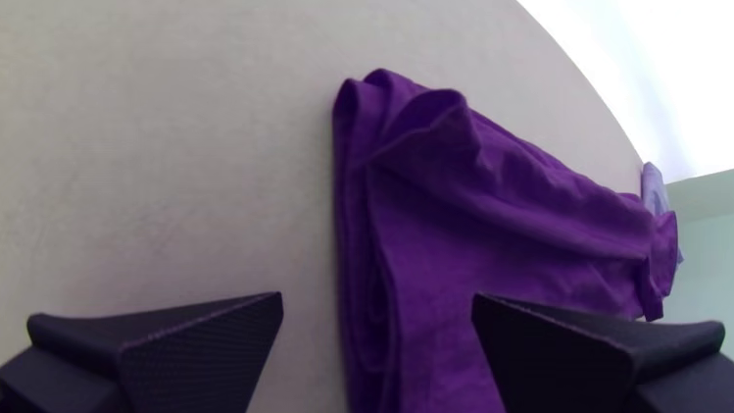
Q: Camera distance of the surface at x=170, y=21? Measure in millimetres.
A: 105 mm.
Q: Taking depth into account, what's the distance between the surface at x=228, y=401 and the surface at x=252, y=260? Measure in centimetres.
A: ~5.2 cm
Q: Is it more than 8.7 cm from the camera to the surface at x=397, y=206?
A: Yes.
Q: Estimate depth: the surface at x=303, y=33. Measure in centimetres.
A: It's 14.0 cm away.
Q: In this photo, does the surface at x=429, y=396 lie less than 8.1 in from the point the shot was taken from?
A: Yes.
